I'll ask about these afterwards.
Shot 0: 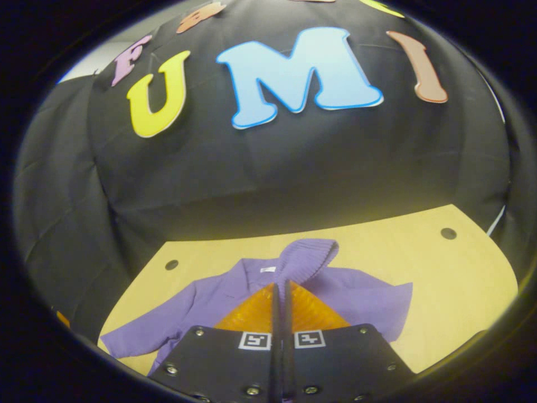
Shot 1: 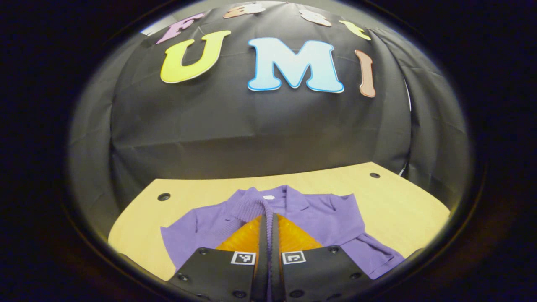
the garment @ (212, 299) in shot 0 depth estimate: 0.336 m
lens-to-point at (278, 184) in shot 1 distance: 0.484 m
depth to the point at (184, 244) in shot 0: 0.591 m
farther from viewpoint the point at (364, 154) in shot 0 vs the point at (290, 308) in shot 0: the point at (364, 154) in shot 0
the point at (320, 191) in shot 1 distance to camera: 0.418 m
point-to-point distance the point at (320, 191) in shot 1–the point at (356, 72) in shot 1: 0.641 m
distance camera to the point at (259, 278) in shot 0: 0.372 m
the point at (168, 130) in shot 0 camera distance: 0.423 m
